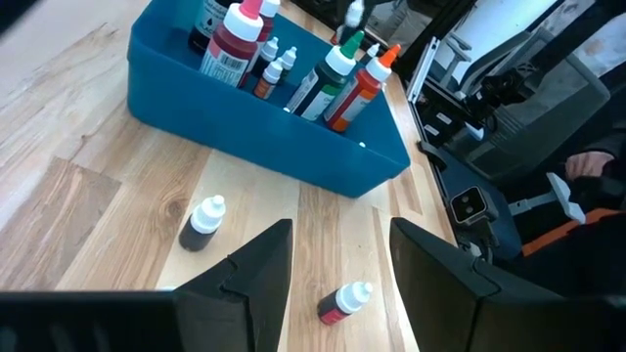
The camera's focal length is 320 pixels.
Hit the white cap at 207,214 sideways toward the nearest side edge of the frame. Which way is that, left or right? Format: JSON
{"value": "left"}
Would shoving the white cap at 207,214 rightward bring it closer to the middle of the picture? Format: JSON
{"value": "yes"}
